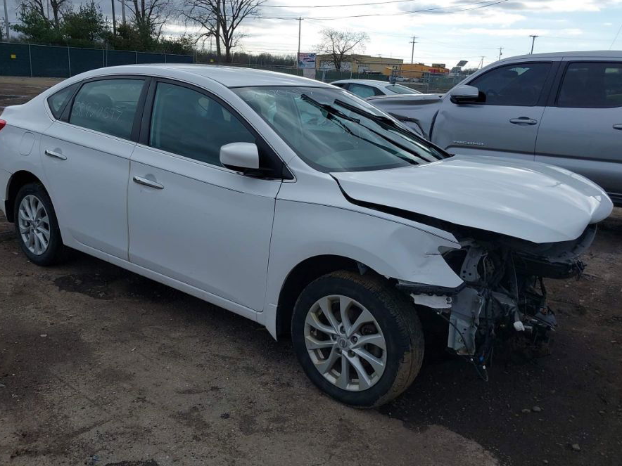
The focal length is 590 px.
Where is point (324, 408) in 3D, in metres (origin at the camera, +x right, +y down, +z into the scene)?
(0.07, 0.95, 3.21)

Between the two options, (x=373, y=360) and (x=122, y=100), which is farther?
(x=122, y=100)

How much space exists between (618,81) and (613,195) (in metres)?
1.20

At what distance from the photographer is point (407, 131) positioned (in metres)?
4.51

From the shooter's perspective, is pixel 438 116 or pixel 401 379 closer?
pixel 401 379

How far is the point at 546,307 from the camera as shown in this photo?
359cm

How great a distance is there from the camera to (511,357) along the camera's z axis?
12.7 ft

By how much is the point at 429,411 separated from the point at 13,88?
95.6ft

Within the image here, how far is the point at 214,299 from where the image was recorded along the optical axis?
3.67 meters

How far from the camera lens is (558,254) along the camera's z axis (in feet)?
10.8

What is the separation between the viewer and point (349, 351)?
10.3 ft

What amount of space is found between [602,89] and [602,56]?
383 millimetres

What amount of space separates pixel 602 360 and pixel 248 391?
2353 millimetres

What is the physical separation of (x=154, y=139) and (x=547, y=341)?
2833 mm

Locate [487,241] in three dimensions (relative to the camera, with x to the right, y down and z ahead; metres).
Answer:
(0.91, 0.04, 3.08)

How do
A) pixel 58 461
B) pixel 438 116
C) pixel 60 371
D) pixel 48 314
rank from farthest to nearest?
pixel 438 116
pixel 48 314
pixel 60 371
pixel 58 461

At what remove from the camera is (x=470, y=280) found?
9.75 feet

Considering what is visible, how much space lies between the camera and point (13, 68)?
3812 cm

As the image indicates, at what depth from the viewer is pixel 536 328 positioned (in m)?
3.34

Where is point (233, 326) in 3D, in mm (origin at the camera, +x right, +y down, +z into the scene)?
(-546, 655, 4134)

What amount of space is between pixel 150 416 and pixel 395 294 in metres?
1.41

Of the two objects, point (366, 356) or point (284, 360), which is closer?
point (366, 356)

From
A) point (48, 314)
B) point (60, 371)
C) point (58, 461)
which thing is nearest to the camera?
point (58, 461)
